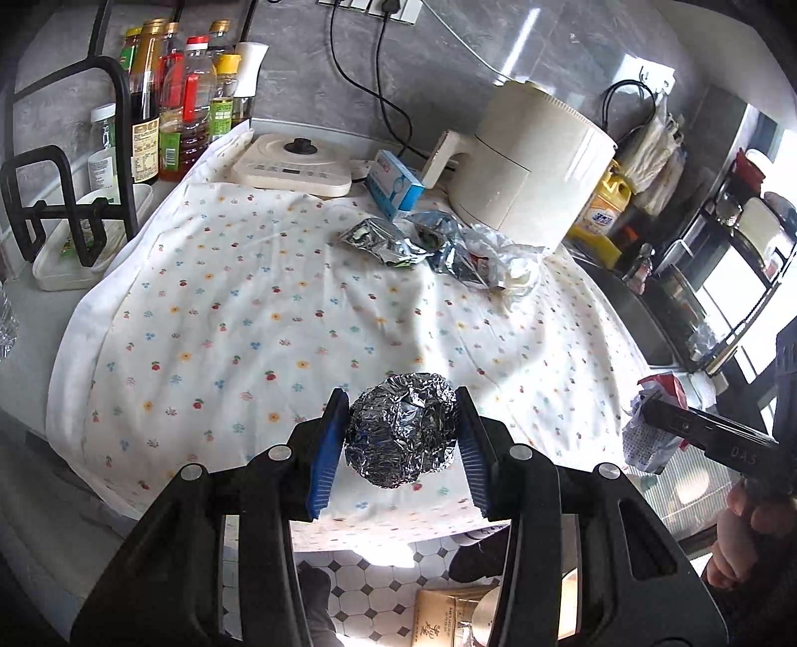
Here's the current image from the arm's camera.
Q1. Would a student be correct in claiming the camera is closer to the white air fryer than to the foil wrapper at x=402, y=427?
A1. no

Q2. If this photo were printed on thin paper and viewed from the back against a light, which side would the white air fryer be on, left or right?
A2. left

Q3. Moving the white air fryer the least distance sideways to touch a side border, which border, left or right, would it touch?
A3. right

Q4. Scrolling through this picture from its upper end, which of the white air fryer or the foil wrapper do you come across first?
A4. the white air fryer

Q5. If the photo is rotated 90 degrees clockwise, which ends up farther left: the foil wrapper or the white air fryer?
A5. the foil wrapper

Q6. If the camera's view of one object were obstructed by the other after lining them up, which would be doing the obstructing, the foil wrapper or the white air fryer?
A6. the foil wrapper

